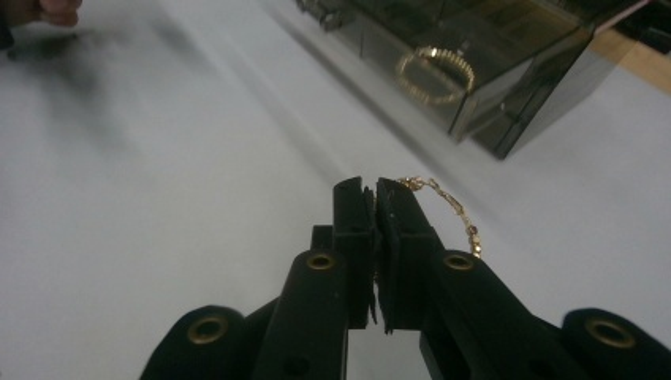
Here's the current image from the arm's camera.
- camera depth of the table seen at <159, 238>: 8.4in
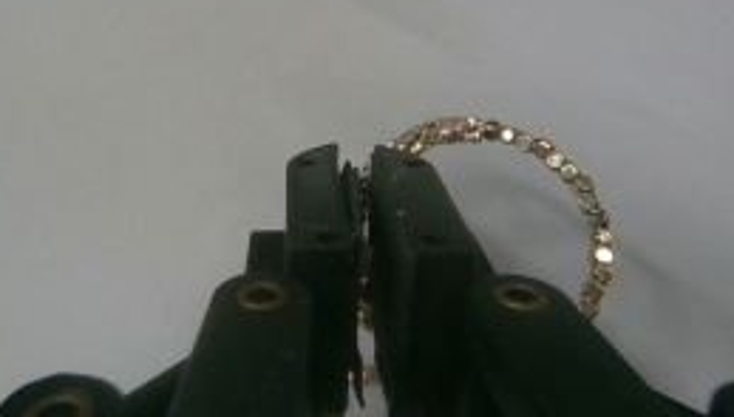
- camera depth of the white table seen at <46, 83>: 7.4in
